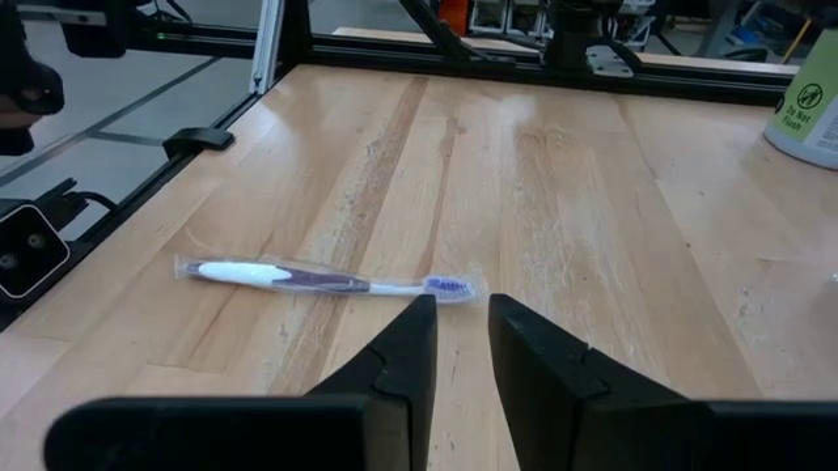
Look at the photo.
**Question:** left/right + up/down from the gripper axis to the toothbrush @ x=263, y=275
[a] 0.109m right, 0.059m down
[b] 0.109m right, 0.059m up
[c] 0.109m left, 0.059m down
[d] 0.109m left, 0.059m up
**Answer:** c

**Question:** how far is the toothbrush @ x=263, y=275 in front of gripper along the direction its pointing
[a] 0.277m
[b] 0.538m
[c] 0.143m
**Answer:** c

